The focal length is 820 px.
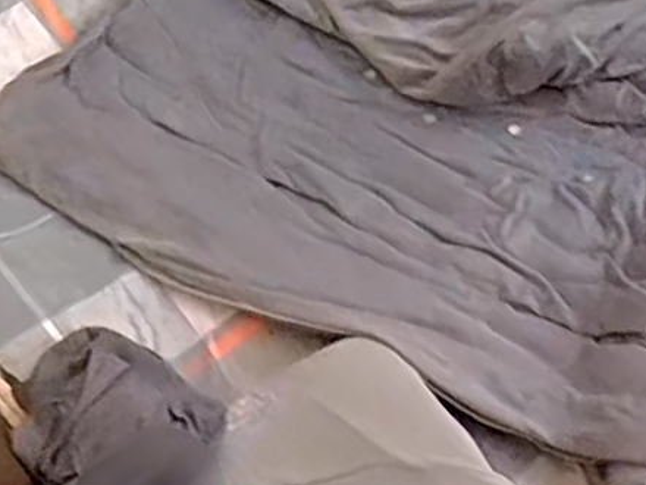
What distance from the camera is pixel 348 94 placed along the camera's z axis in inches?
51.11

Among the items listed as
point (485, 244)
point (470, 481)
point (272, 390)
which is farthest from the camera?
point (485, 244)

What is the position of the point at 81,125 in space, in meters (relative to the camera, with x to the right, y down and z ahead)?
(-0.354, -0.175, 1.314)

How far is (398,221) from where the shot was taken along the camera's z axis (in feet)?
3.828

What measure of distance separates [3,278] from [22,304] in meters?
0.052

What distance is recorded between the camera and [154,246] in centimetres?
121.1

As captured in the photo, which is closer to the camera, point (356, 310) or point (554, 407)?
point (554, 407)

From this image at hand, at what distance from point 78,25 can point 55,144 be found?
11.55 inches

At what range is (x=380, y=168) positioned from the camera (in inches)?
47.80

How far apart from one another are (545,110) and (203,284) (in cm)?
55.8

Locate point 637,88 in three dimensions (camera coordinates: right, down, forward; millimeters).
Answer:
(468, -230, 1168)

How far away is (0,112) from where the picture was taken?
135.3cm

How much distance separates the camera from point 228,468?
0.952 m

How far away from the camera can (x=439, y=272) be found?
111.3cm

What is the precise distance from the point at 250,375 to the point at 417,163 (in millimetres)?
388

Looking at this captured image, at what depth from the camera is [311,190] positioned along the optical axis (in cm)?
120.8

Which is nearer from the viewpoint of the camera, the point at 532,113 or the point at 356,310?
the point at 356,310

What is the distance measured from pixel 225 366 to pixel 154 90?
0.492 m

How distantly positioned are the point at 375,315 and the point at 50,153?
1.859ft

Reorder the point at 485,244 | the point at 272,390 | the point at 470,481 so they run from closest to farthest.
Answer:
the point at 470,481, the point at 272,390, the point at 485,244

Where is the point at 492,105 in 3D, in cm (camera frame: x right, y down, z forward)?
(25.9, -21.0, 122.9)

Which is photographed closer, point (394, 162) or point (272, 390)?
point (272, 390)

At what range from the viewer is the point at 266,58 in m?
1.375
